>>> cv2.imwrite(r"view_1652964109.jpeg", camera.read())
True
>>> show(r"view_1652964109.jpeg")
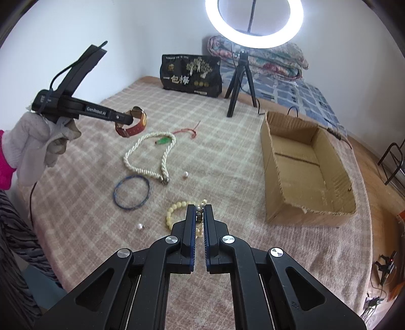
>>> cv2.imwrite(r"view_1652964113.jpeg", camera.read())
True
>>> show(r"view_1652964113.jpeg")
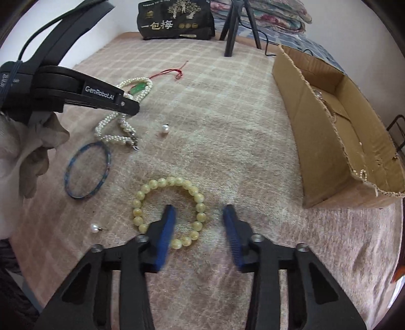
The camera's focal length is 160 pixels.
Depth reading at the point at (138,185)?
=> 13.0 centimetres.
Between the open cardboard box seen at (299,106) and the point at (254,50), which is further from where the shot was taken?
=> The point at (254,50).
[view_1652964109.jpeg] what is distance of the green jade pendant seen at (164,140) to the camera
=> 33.7 centimetres.
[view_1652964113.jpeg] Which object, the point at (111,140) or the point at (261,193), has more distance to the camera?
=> The point at (111,140).
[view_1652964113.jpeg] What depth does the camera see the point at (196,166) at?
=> 13.7 centimetres.
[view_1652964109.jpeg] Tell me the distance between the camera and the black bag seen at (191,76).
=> 48.2 centimetres.
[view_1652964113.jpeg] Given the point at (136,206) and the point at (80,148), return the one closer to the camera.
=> The point at (136,206).
